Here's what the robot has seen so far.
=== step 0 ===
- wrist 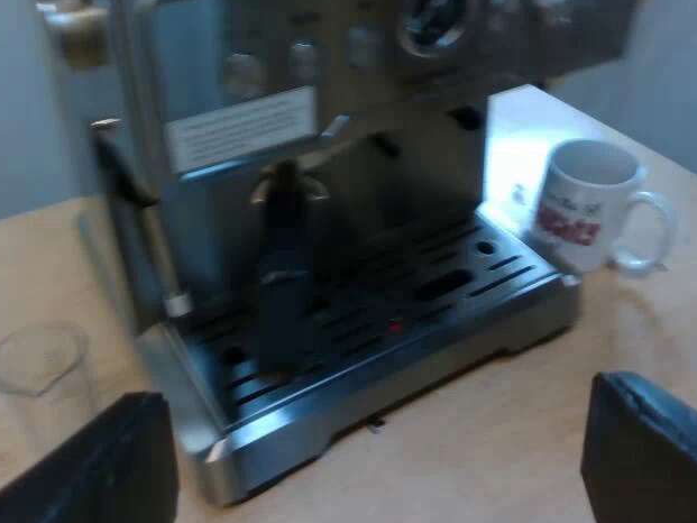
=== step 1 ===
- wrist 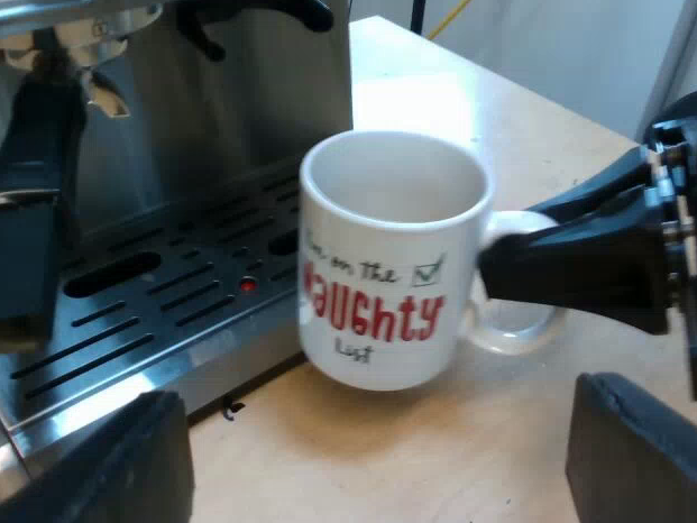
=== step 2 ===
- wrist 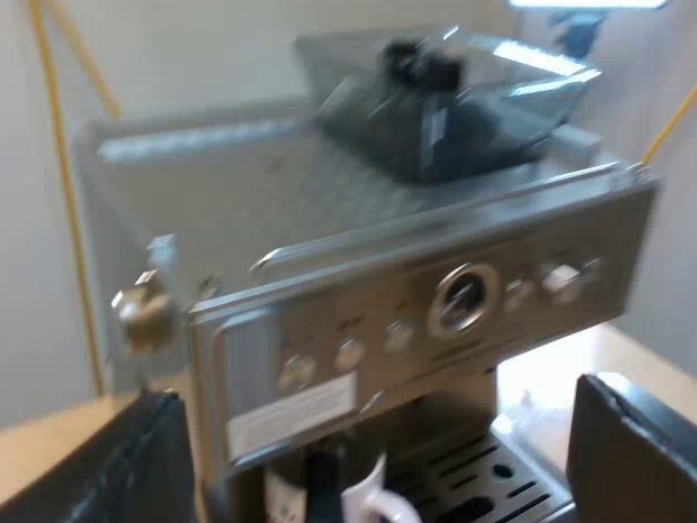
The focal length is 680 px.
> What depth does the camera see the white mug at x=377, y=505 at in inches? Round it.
I'd estimate 17 inches.
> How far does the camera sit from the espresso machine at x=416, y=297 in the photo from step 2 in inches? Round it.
Its depth is about 14 inches.
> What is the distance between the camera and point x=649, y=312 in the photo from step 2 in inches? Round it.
60 inches or so.
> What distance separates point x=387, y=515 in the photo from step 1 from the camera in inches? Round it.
I'd estimate 14 inches.
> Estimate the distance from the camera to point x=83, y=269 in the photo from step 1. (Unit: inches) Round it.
It's about 15 inches away.
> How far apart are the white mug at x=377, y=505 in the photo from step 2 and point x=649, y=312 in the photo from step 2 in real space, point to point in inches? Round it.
Estimated: 50 inches.
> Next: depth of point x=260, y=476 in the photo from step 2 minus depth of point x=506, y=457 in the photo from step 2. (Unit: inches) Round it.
Approximately -4 inches.
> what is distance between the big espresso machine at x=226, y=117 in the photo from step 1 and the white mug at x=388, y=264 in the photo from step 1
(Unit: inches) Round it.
Somewhere around 8 inches.
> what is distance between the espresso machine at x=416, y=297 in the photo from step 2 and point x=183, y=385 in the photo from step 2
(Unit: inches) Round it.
Looks like 5 inches.
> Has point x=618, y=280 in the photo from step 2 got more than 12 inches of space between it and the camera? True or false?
true
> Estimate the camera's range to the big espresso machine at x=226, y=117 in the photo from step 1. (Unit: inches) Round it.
About 17 inches from the camera.
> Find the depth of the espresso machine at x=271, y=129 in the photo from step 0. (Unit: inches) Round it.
That's 13 inches.
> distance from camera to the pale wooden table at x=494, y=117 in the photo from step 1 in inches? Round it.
Around 27 inches.
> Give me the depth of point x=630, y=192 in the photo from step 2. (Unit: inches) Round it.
Somewhere near 16 inches.
